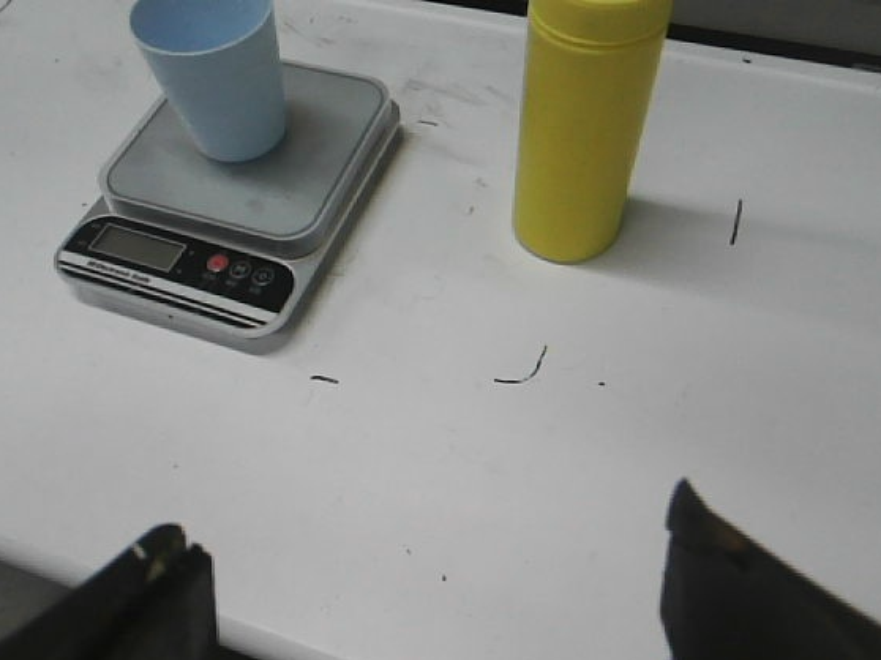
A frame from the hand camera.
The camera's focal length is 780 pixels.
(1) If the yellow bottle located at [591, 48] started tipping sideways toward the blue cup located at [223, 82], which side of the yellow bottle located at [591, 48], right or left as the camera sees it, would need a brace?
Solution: Left.
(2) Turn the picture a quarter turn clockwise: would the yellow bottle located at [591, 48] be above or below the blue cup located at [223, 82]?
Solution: Below.
